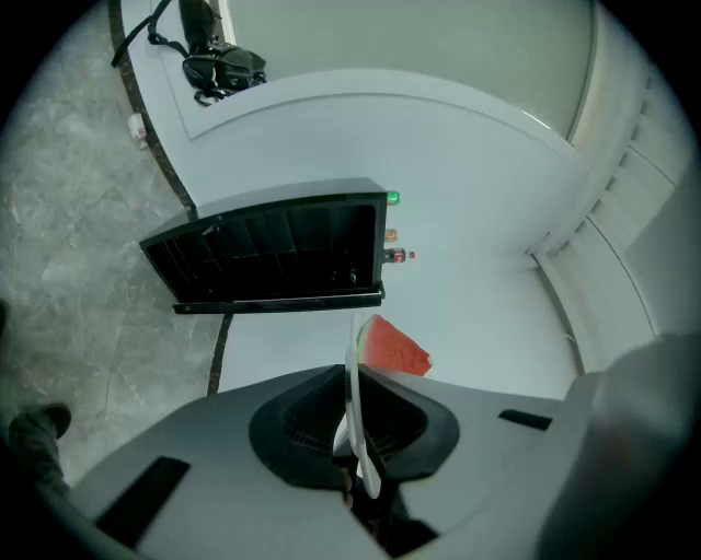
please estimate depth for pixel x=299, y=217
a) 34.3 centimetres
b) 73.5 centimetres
b)
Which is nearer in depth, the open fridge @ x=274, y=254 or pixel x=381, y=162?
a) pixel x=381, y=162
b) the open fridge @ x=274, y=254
a)
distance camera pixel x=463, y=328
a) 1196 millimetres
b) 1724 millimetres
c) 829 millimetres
c)
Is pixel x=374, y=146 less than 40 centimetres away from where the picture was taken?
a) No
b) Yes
a)
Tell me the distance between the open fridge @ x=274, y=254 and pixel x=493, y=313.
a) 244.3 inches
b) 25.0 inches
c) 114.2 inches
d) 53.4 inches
d)
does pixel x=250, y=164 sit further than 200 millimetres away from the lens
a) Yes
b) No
a)
